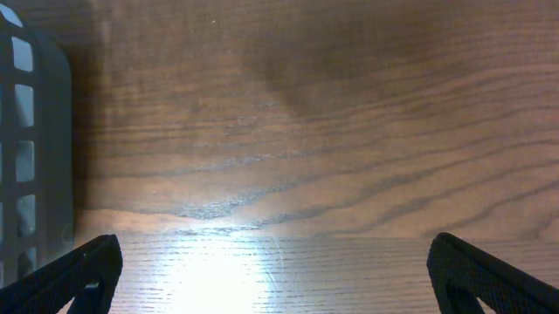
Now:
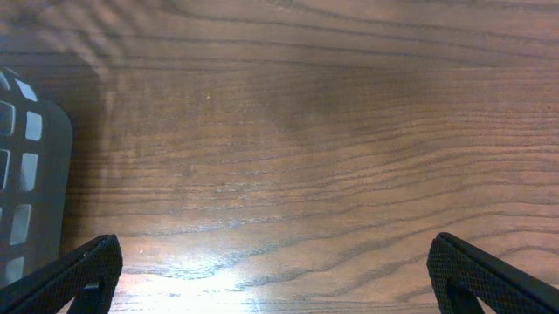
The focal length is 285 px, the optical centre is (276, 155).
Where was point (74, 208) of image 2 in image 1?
[82, 150]
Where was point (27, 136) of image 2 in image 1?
[16, 65]
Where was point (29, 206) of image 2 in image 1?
[31, 142]
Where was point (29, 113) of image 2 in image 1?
[14, 39]
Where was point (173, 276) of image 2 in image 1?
[188, 215]
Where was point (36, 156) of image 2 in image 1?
[31, 89]
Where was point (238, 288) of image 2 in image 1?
[255, 226]
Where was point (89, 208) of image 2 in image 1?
[97, 150]
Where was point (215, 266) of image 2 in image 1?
[230, 204]
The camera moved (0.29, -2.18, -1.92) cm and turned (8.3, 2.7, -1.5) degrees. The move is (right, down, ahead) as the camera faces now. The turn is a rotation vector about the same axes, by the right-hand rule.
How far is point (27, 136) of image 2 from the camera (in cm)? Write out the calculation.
Match in image 1: (16, 65)
Lens distortion: small
Corrected for the turn = (16, 65) rotated by (-8.3, -2.7, 1.5) degrees = (3, 99)
Parallax in y = 99 - 136 = -37 px
Pixels from centre = 99 - 155 = -56 px
Depth = (focal length · move down - pixels from centre · move ahead) / parallax = (285 · (-2.18) - (-56) · (-1.92)) / (-37) = (-621.3 - 107.52) / (-37) = -728.82 / (-37) = 19.7 cm
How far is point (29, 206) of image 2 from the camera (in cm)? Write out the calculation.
Match in image 1: (31, 142)
Lens distortion: small
Corrected for the turn = (31, 142) rotated by (-8.3, -2.7, 1.5) degrees = (6, 177)
Parallax in y = 177 - 206 = -29 px
Pixels from centre = 177 - 155 = 22 px
Depth = (focal length · move down - pixels from centre · move ahead) / parallax = (285 · (-2.18) - 22 · (-1.92)) / (-29) = (-621.3 - (-42.24)) / (-29) = -579.06 / (-29) = 20.0 cm
